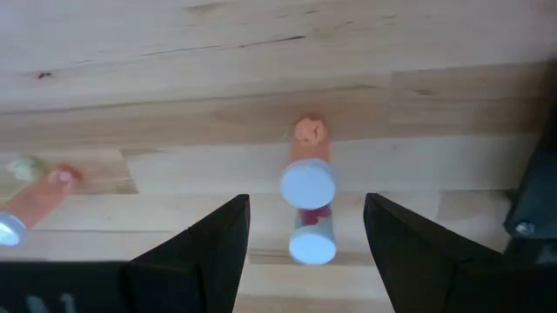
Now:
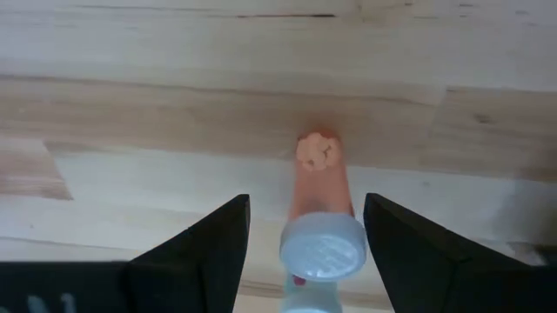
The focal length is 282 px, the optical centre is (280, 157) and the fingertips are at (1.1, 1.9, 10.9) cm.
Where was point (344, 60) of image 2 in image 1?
[315, 64]
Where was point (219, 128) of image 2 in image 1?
[239, 124]
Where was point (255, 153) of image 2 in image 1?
[266, 139]
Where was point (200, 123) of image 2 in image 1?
[226, 122]
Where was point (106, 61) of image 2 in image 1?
[159, 87]
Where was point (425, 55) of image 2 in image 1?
[369, 53]
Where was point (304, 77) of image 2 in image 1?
[291, 80]
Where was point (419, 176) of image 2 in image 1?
[389, 142]
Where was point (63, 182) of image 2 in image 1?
[133, 179]
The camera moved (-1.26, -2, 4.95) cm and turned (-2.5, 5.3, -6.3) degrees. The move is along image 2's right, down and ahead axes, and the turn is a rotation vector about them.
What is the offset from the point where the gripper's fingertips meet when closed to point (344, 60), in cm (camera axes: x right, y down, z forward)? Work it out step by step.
Match in image 1: (315, 64)
Lens distortion: small
Without the rotation = (315, 64) rotated by (2.5, -5.3, 6.3) degrees = (300, 54)
Shift in x = 300 - 344 = -44 px
Pixels from centre = 300 - 280 = 20 px
Depth = (focal length * move right - pixels from centre * move ahead) / shift = (282 * (-1.26) - 20 * 4.95) / (-44) = (-355.32 - 99) / (-44) = -454.32 / (-44) = 10.3 cm
Right of the camera = (x - centre x) * depth / focal length = (344 - 280) * 10.3 / 282 = 2.3 cm
Down from the camera = (y - centre y) * depth / focal length = (60 - 157) * 10.3 / 282 = -3.5 cm
From the fingertips = (right, down, depth) - fingertips = (2.3, -3.5, 10.3) - (1.1, 1.9, 10.9) = (1.2, -5.4, -0.6) cm
Between the fingers? no
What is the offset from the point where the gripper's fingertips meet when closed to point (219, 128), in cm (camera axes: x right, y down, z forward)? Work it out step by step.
Match in image 1: (239, 124)
Lens distortion: small
Without the rotation = (239, 124) rotated by (2.5, -5.3, 6.3) degrees = (216, 105)
Shift in y = 105 - 128 = -23 px
Pixels from centre = 105 - 157 = -52 px
Depth = (focal length * move down - pixels from centre * move ahead) / shift = (282 * (-2) - (-52) * 4.95) / (-23) = (-564 - (-257.4)) / (-23) = -306.6 / (-23) = 13.3 cm
Right of the camera = (x - centre x) * depth / focal length = (219 - 280) * 13.3 / 282 = -2.9 cm
Down from the camera = (y - centre y) * depth / focal length = (128 - 157) * 13.3 / 282 = -1.4 cm
From the fingertips = (right, down, depth) - fingertips = (-2.9, -1.4, 13.3) - (1.1, 1.9, 10.9) = (-4.0, -3.3, 2.4) cm
Between the fingers? no
